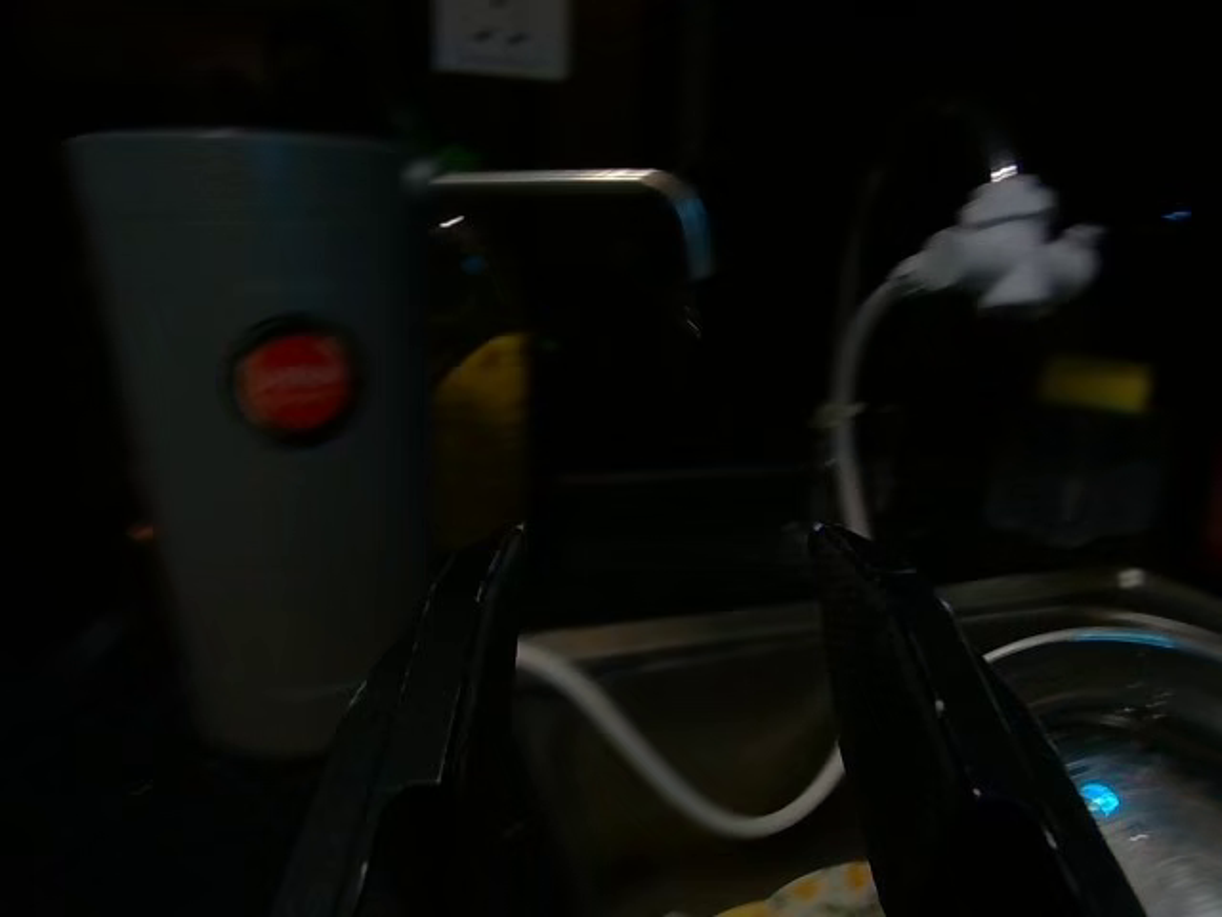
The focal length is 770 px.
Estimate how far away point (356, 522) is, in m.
0.299
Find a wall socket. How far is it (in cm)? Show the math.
Location: (482, 37)
Edge pixels: (434, 40), (568, 40)
Span in pixels = 568 - 434 = 134 px
Real span ~ 8.2 cm
Depth = focal length * real span / span in pixels = 770 * 8.2 / 134 = 47.1 cm
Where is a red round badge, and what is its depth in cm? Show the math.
Location: (294, 381)
Edge pixels: (294, 331), (294, 434)
Span in pixels = 434 - 331 = 103 px
Real span ~ 3.7 cm
Depth = focal length * real span / span in pixels = 770 * 3.7 / 103 = 27.7 cm
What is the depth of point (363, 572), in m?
0.307
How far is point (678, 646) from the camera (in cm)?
48.0
